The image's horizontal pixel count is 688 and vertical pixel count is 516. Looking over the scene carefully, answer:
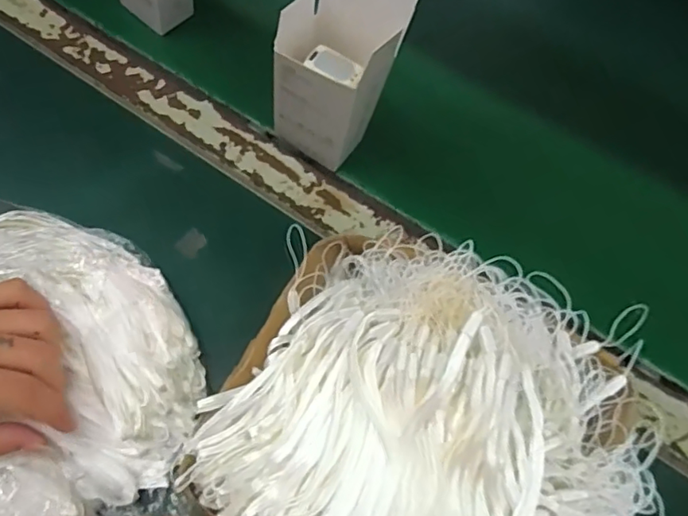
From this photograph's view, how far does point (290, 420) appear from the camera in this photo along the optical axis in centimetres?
32.5

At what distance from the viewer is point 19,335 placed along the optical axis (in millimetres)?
303

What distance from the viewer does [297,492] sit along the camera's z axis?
310mm

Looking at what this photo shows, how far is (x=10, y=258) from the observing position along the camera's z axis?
343 millimetres

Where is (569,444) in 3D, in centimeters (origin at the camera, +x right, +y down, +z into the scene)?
(11.2, 9.6, 32.9)

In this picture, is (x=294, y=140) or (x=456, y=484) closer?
(x=456, y=484)

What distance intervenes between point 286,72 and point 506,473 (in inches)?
10.51

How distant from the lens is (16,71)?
43.5cm

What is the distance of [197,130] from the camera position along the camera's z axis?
1.458 ft

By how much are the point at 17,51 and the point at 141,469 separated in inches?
14.31

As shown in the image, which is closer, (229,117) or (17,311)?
(17,311)

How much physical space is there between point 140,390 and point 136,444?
0.104ft

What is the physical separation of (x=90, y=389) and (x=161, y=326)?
0.058 meters

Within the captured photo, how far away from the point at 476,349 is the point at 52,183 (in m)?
0.346

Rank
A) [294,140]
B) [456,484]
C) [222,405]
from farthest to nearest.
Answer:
1. [294,140]
2. [222,405]
3. [456,484]

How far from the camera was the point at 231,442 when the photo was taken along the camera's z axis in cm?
31.6

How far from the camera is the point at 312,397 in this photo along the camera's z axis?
32.6 cm

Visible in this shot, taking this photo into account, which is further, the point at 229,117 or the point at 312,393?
the point at 229,117

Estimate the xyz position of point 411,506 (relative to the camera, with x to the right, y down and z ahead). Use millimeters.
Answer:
(30, 121, 297)

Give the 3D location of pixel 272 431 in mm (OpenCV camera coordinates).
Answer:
(-43, 97, 324)

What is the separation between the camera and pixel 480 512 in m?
0.299

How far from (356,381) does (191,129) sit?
0.823 ft

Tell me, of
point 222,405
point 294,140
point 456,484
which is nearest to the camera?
point 456,484
